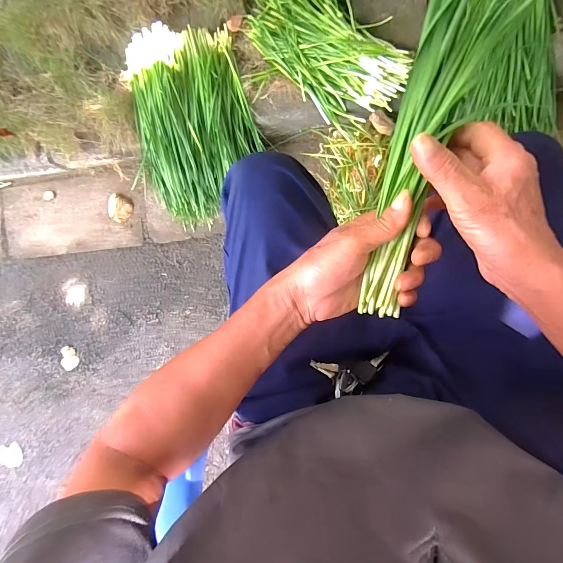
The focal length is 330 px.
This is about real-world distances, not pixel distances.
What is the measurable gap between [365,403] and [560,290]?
7.29 inches

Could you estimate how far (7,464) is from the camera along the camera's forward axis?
105.1 cm

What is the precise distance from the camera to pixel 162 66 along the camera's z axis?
0.788 m

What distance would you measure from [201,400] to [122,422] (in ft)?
0.227

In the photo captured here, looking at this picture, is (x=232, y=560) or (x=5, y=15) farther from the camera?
(x=5, y=15)

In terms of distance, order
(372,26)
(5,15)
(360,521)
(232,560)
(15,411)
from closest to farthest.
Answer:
1. (232,560)
2. (360,521)
3. (372,26)
4. (5,15)
5. (15,411)

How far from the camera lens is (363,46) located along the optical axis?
72.3 centimetres

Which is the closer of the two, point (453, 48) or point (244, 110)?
point (453, 48)

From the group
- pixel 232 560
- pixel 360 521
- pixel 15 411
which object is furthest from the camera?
pixel 15 411

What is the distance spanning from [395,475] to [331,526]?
0.064m

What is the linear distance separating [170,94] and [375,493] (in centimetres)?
89.1

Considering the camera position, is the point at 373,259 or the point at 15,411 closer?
the point at 373,259

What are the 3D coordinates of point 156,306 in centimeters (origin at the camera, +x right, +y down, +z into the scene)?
(-37.2, 7.5, 98.1)

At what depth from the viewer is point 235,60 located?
825 millimetres

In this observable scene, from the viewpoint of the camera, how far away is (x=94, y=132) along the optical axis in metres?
0.892

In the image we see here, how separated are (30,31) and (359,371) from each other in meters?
1.179

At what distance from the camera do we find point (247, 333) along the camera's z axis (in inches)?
11.96

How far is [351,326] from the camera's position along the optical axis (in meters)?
0.403

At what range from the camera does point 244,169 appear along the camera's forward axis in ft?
1.446

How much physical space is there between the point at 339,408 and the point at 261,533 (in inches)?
5.42

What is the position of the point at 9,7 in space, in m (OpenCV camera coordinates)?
(-0.713, -0.718, 0.866)

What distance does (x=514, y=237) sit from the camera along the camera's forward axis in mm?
234

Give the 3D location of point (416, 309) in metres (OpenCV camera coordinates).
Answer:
(0.163, 0.034, 0.400)
